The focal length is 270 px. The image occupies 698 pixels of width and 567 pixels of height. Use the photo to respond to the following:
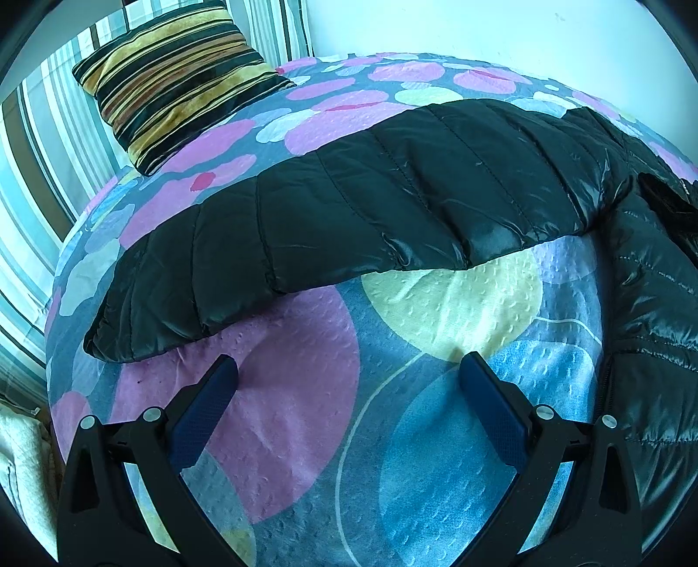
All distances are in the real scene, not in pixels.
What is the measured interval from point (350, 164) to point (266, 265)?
0.306ft

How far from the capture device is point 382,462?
80 millimetres

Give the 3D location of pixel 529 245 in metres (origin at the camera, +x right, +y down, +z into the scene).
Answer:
(0.102, -0.020, 0.127)

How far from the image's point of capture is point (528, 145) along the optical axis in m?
0.137

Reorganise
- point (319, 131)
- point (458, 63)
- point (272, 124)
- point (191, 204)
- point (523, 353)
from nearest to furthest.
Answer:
point (523, 353) < point (191, 204) < point (319, 131) < point (272, 124) < point (458, 63)

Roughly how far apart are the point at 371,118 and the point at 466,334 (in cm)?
25.6

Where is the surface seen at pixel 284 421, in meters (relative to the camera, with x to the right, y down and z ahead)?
(-0.026, 0.056, 0.096)

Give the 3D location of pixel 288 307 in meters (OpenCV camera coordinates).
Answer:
(-0.030, 0.013, 0.128)

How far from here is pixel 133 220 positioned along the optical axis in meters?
0.224

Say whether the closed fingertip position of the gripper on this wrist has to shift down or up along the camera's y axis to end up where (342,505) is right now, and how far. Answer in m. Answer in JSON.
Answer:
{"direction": "down", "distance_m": 0.046}

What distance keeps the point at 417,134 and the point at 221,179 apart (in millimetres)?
187

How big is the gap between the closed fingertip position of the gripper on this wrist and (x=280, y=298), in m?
0.043

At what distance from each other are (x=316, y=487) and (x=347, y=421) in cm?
2.9

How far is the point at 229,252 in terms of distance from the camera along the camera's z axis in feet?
0.430

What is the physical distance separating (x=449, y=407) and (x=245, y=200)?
160 millimetres

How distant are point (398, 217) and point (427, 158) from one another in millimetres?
58

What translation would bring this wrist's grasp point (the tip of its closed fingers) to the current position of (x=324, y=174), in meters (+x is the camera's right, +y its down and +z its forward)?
(-0.016, -0.104, 0.033)

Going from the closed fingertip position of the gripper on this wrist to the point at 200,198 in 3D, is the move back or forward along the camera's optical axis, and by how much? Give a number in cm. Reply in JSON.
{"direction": "forward", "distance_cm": 8.0}

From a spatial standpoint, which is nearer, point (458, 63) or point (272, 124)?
point (272, 124)

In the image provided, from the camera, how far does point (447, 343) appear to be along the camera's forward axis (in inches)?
4.17

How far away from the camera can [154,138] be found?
0.344 m

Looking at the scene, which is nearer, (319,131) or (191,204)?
(191,204)

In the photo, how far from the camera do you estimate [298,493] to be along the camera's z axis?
3.03 inches

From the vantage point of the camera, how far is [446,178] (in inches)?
5.76

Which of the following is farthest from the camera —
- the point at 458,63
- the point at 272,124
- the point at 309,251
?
the point at 458,63

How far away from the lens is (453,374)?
96 mm
